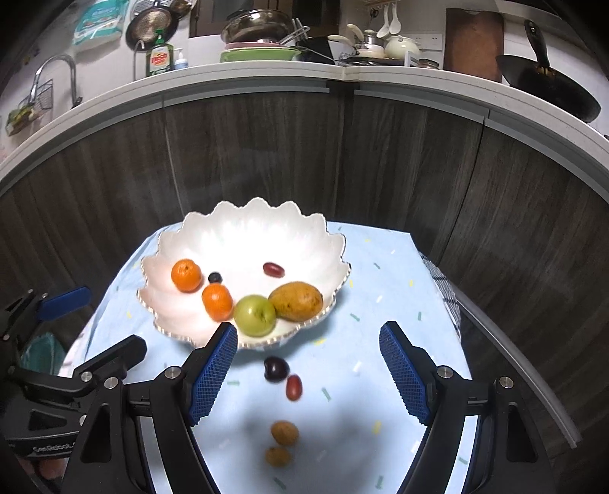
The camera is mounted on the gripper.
Question: depth of point x=496, y=222
Options: 53.4 centimeters | 28.4 centimeters
Answer: 28.4 centimeters

Question: Check whether the distance from the camera to point x=286, y=145 exceeds 100 centimeters.
Options: No | Yes
Answer: No

Question: Which is closer to where the photo was taken from, point x=316, y=395 or point x=338, y=356?
Options: point x=338, y=356 | point x=316, y=395
Answer: point x=316, y=395

